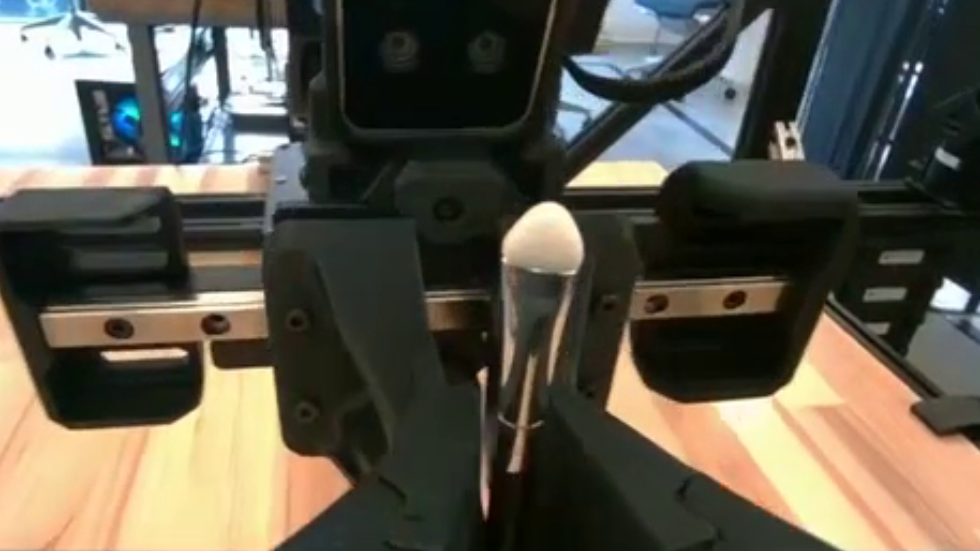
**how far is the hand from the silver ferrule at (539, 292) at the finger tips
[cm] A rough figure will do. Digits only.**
3

